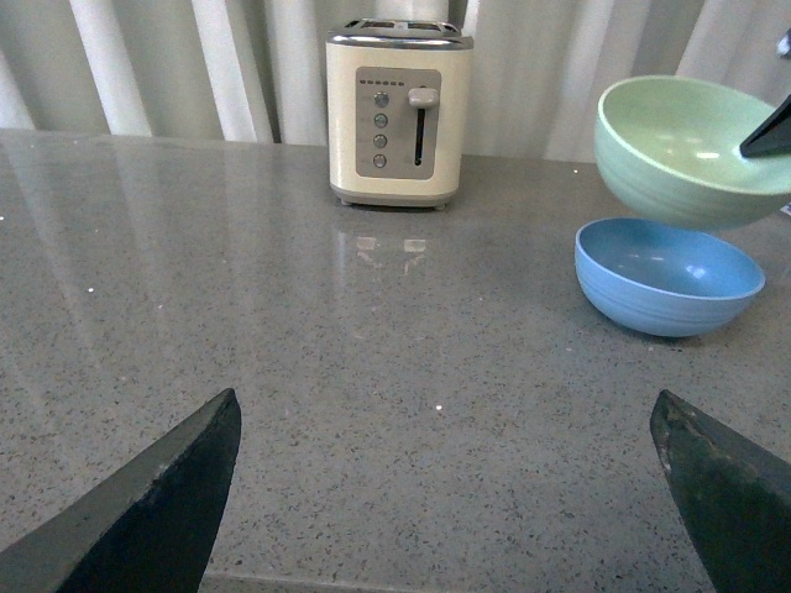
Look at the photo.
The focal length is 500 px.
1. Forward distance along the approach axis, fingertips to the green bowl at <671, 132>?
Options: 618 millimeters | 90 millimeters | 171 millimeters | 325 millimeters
325 millimeters
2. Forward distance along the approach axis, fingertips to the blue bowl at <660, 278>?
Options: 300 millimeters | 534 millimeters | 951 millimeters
300 millimeters
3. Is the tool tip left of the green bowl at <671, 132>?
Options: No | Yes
Yes
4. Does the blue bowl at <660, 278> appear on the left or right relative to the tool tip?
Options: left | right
right
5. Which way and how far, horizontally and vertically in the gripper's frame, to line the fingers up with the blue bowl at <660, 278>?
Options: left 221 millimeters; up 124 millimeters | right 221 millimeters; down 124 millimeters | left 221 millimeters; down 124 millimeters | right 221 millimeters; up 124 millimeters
right 221 millimeters; down 124 millimeters
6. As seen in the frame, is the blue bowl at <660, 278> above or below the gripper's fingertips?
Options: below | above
above
